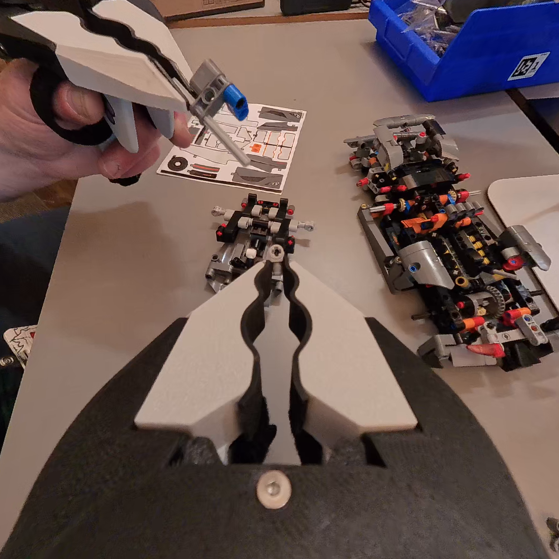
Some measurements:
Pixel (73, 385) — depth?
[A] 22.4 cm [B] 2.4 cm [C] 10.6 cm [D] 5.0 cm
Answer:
[A] 22.4 cm
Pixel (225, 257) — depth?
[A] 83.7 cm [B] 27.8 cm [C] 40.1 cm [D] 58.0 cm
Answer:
[B] 27.8 cm
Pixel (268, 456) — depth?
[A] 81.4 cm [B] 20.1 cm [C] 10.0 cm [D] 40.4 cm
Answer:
[B] 20.1 cm
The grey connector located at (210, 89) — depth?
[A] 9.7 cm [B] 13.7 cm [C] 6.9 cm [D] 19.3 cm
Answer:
[B] 13.7 cm
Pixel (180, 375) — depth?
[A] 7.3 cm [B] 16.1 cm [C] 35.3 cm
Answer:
[A] 7.3 cm
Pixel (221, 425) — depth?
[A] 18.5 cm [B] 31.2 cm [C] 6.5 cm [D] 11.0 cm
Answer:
[C] 6.5 cm
